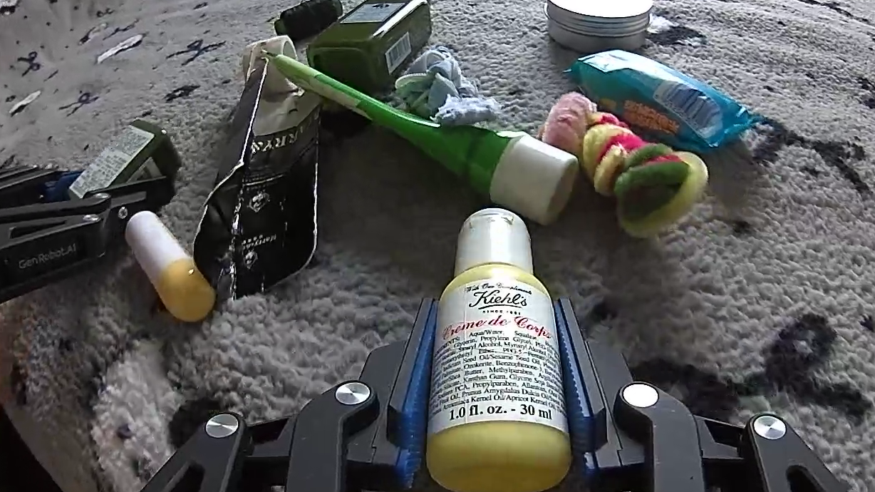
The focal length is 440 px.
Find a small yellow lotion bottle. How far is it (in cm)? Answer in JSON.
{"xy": [498, 421], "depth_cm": 7.4}
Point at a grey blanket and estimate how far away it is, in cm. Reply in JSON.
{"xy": [862, 276], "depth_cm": 12.3}
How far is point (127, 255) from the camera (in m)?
0.149
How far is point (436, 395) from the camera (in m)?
0.085
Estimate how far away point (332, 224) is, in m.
0.158
